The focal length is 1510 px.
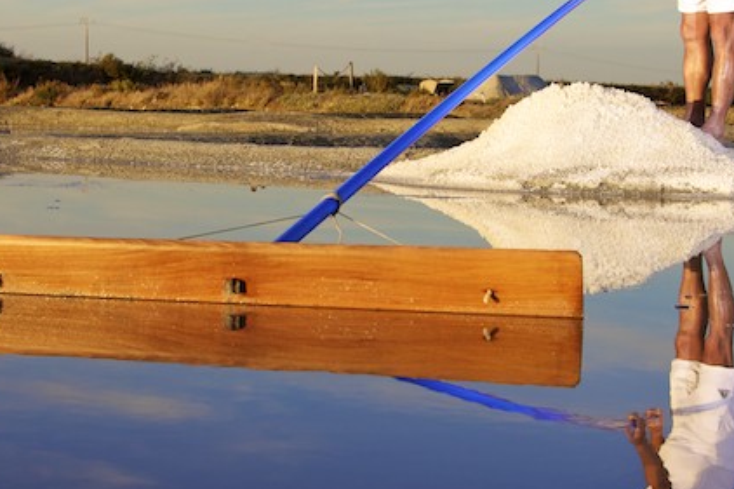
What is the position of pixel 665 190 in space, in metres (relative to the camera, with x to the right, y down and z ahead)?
(1.54, -0.28, 7.85)

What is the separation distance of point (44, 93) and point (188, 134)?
12.3 metres

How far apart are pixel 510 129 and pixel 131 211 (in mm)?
3293

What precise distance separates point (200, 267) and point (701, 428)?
1699 mm

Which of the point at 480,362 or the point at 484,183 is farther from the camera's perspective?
the point at 484,183

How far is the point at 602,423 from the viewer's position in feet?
8.67

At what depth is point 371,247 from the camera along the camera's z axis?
3.90 metres

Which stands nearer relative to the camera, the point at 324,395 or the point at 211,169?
the point at 324,395

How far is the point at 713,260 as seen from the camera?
515 cm

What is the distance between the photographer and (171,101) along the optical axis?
2346 cm

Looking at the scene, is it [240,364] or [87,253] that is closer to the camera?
[240,364]

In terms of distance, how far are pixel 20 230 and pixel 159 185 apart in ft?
8.78

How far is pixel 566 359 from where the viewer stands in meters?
3.28

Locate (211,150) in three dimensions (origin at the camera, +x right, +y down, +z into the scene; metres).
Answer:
(-1.10, -0.67, 10.69)

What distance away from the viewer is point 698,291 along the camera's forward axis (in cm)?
437

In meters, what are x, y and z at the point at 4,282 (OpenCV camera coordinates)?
(-0.97, 0.10, 4.06)

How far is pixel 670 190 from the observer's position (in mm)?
7842

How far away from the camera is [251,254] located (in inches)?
155

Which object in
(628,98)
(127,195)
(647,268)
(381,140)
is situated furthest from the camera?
(381,140)

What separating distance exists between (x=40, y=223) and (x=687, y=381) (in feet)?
11.5

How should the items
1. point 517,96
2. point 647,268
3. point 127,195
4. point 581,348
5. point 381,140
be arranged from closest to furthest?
point 581,348, point 647,268, point 127,195, point 381,140, point 517,96

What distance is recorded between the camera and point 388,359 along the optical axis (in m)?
3.24

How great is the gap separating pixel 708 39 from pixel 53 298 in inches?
195
